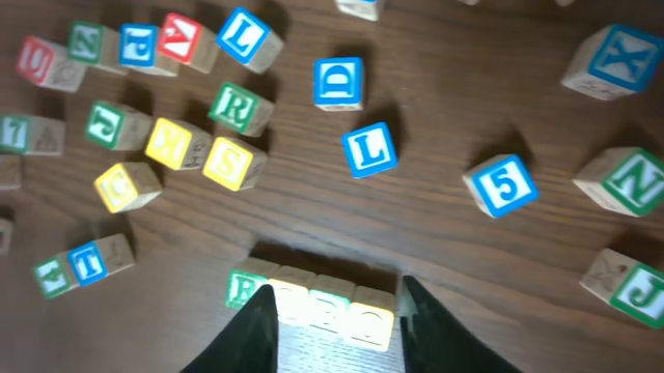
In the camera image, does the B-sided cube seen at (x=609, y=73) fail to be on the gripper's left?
yes
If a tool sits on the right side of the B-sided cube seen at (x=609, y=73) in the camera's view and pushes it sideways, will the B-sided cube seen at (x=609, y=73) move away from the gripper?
no
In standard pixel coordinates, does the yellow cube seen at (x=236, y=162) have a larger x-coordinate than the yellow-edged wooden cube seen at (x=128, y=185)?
yes
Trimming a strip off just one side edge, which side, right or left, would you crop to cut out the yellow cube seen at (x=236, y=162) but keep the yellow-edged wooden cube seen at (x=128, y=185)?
right
